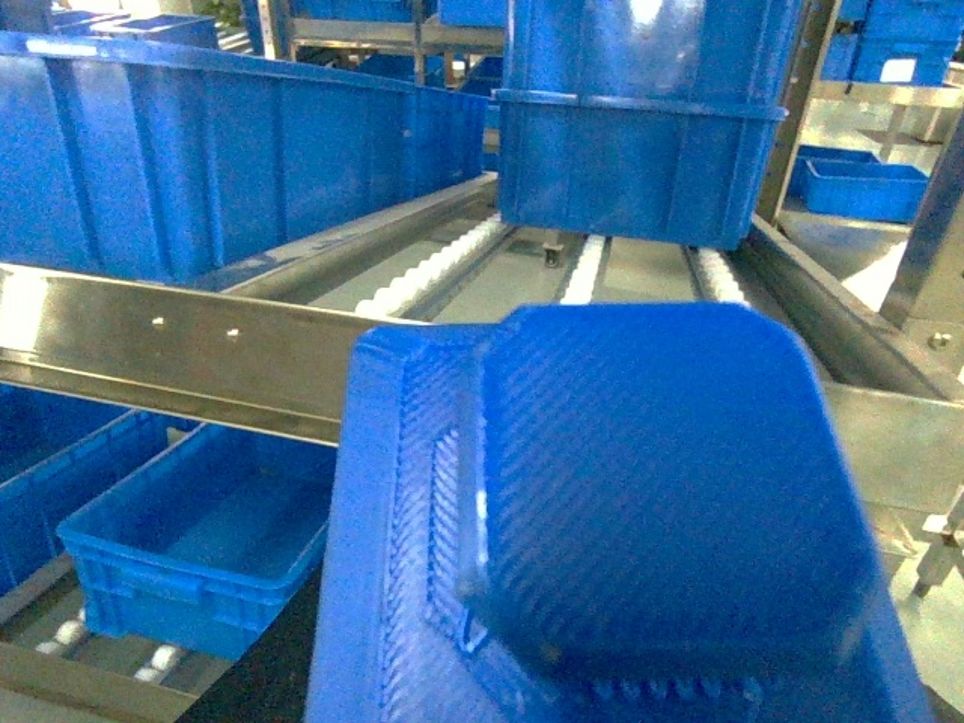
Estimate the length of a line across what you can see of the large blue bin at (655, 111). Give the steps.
Physical size ≈ 33.1 cm
Endpoints: (499, 93), (774, 126)
Size in the image = √((774 − 499)² + (126 − 93)²) = 277 px
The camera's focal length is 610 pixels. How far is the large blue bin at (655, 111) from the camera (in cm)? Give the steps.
Depth = focal length × physical size / size in the image = 610 × 33.1 / 277 = 72.9 cm
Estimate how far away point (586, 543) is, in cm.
6.0
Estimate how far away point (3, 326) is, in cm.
43.7
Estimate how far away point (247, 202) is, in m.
0.509
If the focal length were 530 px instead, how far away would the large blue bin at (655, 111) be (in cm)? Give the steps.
Depth = focal length × physical size / size in the image = 530 × 33.1 / 277 = 63.3 cm
